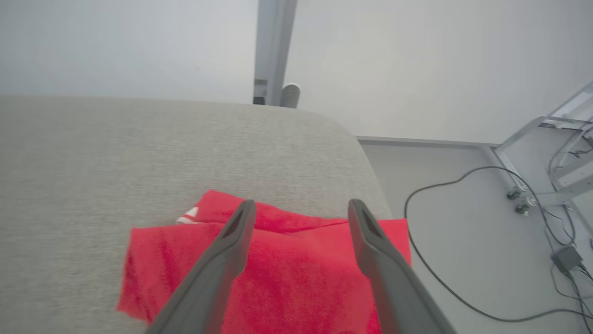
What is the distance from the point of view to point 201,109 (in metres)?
0.326

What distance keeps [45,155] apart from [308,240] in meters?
0.285

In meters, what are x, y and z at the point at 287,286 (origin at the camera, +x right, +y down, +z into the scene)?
(-0.006, 0.087, 0.165)

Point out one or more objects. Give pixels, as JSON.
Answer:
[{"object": "black cable", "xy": [436, 277]}]

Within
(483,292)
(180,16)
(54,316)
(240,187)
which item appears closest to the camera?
(54,316)

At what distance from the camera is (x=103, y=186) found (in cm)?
22.0

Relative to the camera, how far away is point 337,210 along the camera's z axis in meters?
0.267

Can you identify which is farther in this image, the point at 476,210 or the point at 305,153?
the point at 476,210

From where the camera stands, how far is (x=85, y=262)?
177mm

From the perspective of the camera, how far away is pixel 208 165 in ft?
0.877

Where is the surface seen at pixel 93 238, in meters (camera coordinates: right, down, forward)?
(-0.174, 0.061, 0.189)

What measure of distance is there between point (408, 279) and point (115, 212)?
24.6 centimetres

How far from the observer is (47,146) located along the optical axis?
0.233 metres

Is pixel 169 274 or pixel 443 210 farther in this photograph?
pixel 443 210

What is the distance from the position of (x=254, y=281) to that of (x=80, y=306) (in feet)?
0.435

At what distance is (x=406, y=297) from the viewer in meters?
0.060

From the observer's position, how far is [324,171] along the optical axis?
0.301m

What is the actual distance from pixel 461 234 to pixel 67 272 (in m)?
0.828
